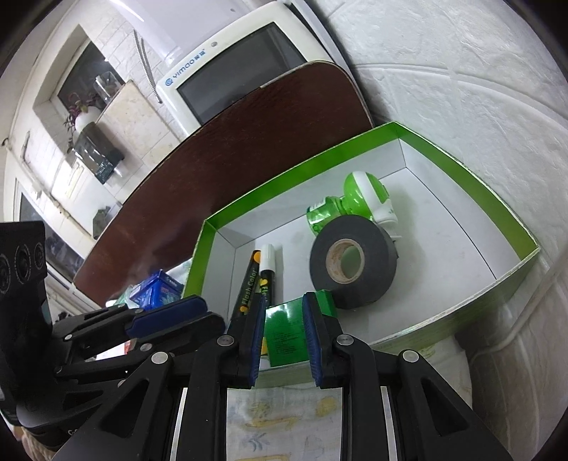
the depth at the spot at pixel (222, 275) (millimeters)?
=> Estimated at 273 mm.
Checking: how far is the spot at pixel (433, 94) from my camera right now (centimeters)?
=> That's 10.2 cm.
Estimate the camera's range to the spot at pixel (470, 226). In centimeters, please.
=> 13.5 cm from the camera.
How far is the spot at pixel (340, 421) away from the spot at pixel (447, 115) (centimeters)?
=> Looks like 23.5 cm.
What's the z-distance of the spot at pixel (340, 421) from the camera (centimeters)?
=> 11.6 cm or so.
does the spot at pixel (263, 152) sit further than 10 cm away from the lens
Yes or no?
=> Yes.
